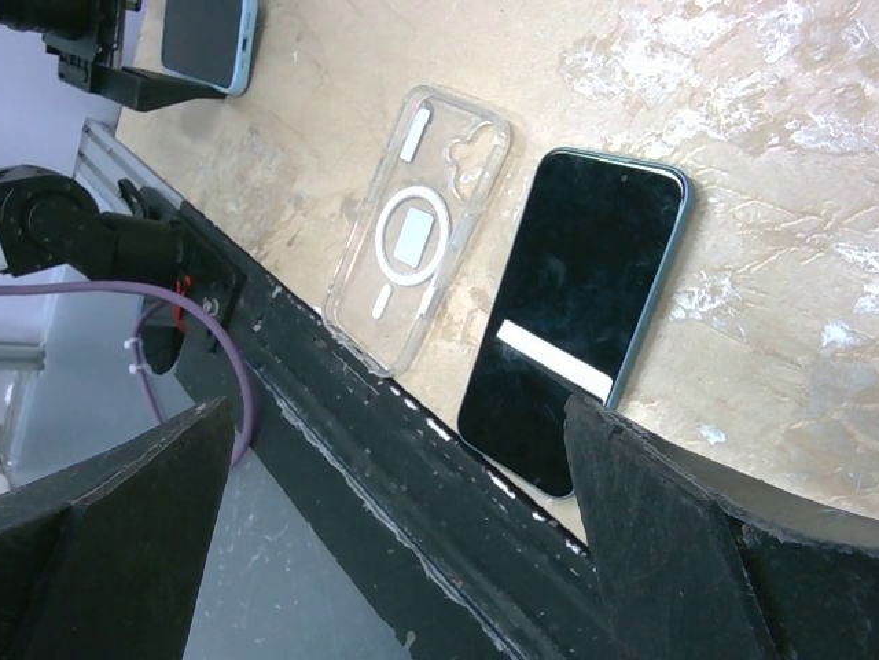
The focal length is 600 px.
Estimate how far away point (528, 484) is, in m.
0.279
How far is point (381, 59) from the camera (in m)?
0.358
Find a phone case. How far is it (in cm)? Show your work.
Location: (447, 147)
Endpoints: (361, 357), (466, 100)
Size in the image = √((466 - 361)² + (357 - 100)²) = 278 px
Actual size ≈ 15.4 cm
Depth = focal length × actual size / size in the image = 600 × 15.4 / 278 = 33.2 cm
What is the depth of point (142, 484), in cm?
9.7
